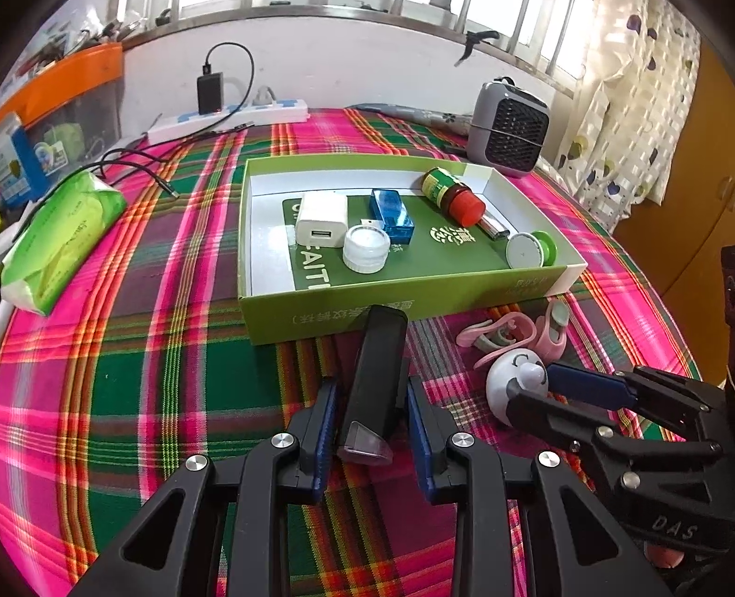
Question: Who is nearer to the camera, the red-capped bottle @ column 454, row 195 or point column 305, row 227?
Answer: Point column 305, row 227

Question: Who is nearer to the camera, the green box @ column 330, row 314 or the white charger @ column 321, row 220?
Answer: The green box

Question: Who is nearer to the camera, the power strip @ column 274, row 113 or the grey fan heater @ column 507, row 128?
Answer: The grey fan heater

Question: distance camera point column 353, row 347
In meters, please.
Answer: 0.144 meters

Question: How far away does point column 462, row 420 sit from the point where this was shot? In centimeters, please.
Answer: 12.6 centimeters

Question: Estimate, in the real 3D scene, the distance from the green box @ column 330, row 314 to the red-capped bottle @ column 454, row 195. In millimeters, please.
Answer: 153 millimeters

